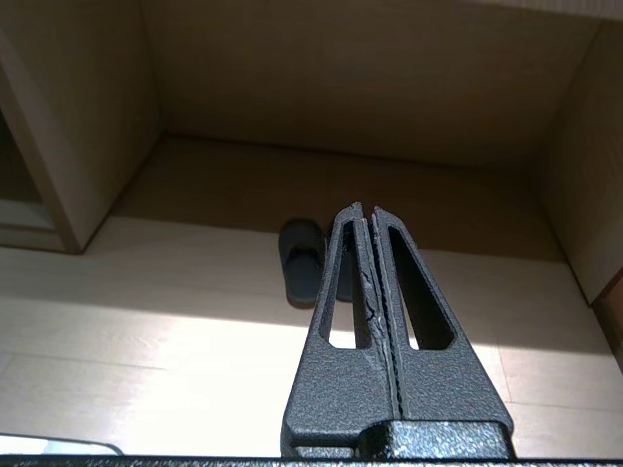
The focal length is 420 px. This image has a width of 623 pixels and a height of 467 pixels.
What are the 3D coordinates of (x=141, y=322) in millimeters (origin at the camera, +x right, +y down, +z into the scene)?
(-341, 179, 854)

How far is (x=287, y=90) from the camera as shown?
3.916ft

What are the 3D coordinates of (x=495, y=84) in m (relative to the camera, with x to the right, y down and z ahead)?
(0.507, -0.412, 1.123)

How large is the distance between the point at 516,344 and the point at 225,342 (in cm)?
60.0

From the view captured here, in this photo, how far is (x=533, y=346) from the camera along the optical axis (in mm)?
848

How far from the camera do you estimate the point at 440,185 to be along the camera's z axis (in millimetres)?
1225

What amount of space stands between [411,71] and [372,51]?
0.391 ft

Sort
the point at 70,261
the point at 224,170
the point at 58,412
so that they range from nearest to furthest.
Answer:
the point at 58,412 → the point at 70,261 → the point at 224,170

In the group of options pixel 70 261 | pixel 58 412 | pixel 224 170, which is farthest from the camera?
pixel 224 170

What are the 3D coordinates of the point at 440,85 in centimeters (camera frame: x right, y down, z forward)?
(35.7, -41.3, 114.1)

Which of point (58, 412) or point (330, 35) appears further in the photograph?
point (330, 35)

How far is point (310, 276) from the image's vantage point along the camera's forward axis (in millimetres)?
925

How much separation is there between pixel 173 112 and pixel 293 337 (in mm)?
809

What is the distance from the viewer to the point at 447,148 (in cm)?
125.9

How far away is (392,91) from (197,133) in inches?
23.74

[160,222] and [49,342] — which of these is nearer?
[49,342]

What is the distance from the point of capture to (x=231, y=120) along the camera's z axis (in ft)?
4.167

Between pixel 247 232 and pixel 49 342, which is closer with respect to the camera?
pixel 49 342

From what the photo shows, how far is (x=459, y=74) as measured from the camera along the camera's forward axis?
1118 millimetres

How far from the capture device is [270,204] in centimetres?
112.5

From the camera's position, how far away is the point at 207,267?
3.161 feet

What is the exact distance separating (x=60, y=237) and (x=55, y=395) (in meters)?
0.349

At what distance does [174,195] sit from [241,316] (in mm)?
433
